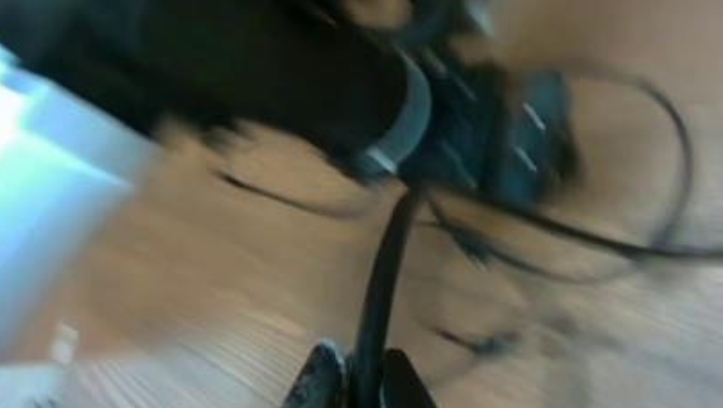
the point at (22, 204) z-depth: 0.173m
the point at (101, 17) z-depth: 0.162m
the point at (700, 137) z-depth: 0.382m
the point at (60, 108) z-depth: 0.166m
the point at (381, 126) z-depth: 0.256m
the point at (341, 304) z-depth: 0.563m
